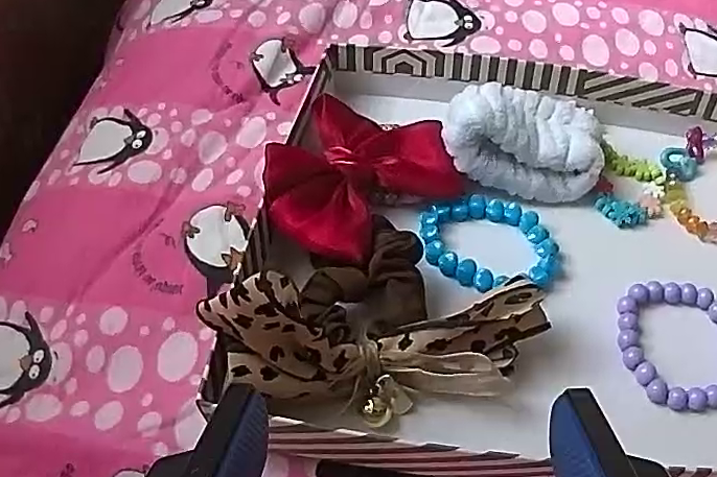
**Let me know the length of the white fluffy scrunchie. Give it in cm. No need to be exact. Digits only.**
8

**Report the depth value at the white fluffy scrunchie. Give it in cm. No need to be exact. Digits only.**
31

